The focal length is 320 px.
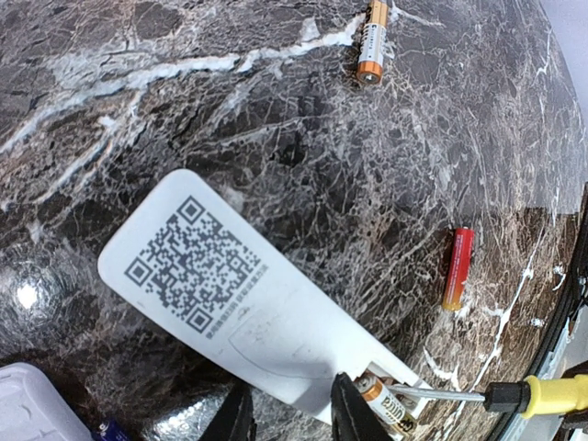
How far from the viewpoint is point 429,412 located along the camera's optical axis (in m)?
0.154

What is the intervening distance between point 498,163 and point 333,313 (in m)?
0.163

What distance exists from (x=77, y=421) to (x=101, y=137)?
0.091 meters

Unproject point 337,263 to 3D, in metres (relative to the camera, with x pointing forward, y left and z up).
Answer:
(0.118, -0.020, -0.016)

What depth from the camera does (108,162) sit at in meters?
0.083

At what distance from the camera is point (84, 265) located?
0.080 metres

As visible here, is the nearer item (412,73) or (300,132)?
(300,132)

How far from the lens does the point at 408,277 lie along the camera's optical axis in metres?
0.136

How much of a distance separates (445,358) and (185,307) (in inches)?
6.06

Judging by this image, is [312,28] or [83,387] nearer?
[83,387]

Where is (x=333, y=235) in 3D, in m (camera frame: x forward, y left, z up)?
(0.117, -0.018, -0.005)

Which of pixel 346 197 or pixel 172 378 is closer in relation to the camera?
pixel 172 378

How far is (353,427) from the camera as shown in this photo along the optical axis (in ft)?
0.205

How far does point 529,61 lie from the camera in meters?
0.215

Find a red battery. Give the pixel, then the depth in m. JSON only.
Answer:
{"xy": [457, 268], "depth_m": 0.142}

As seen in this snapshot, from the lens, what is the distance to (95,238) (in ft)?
0.268

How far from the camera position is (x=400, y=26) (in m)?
0.132

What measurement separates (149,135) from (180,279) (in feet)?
0.151
